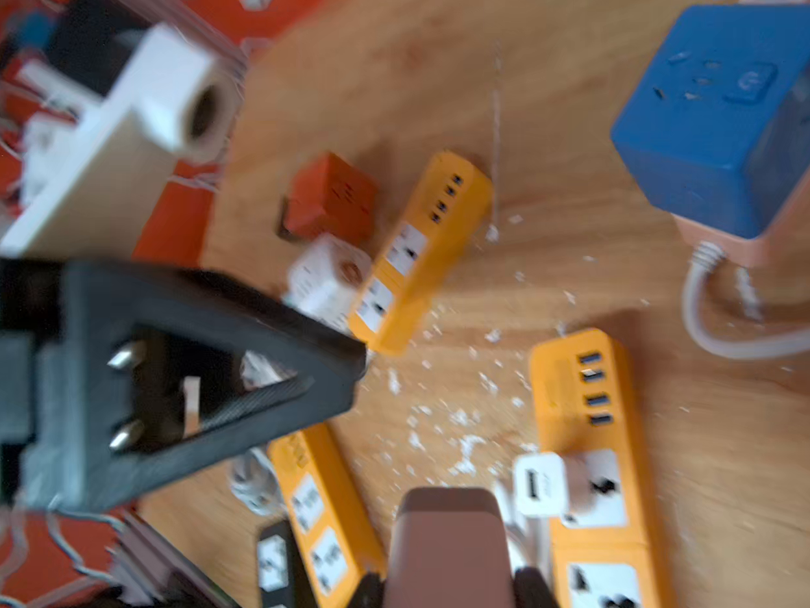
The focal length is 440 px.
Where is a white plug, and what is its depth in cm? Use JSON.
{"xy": [552, 486], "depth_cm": 21.6}
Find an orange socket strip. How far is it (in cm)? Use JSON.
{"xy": [613, 558], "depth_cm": 20.9}
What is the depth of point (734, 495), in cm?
21.0
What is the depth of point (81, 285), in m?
0.128
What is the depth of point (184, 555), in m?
0.525
